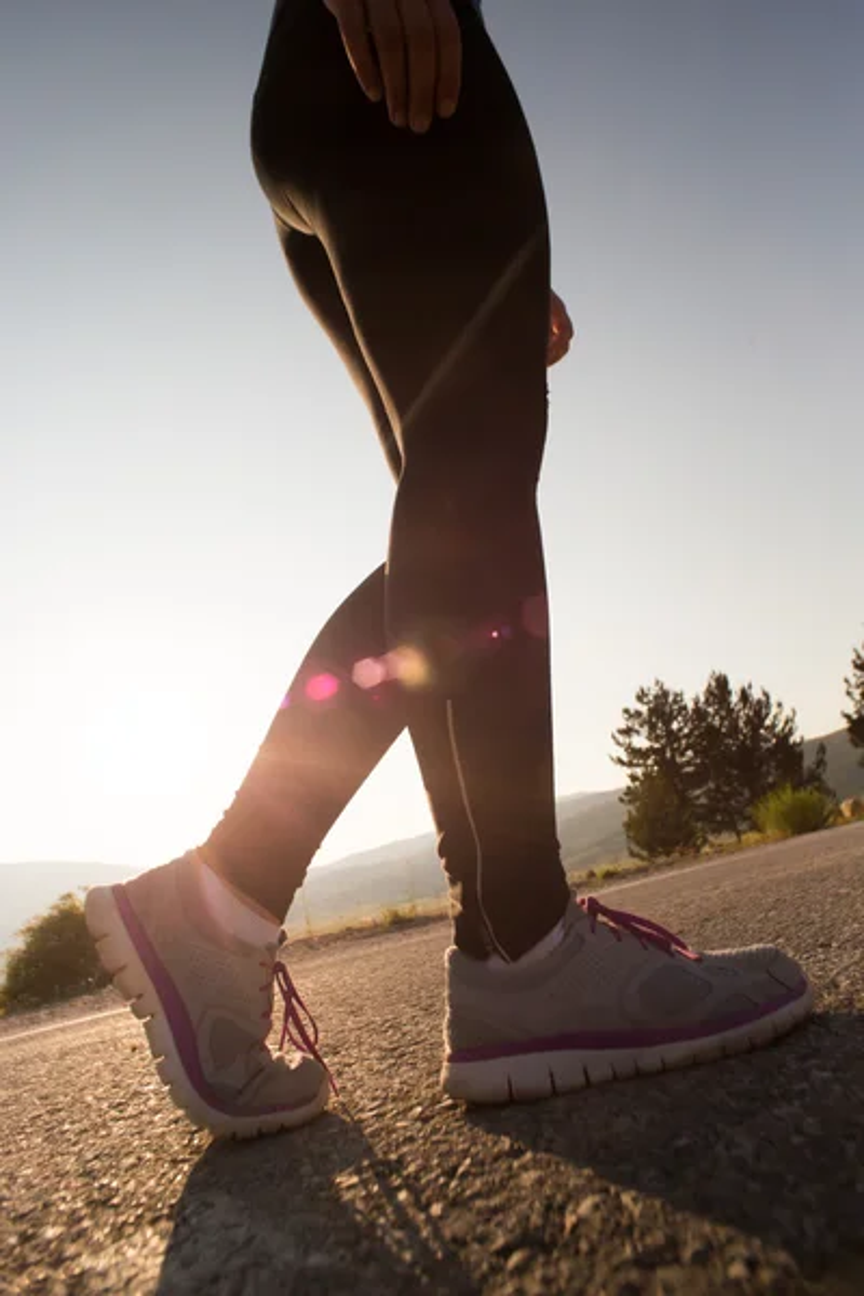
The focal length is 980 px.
The physical length of the white sneaker near (610,1009) comes to roughly 25.3 centimeters.
A ruler laid along the sneaker sole near (605,1063) would read about 24.8 centimeters.
The distance from the white sneaker near (610,1009) to the white sock near (234,908) is 28.9 centimeters.
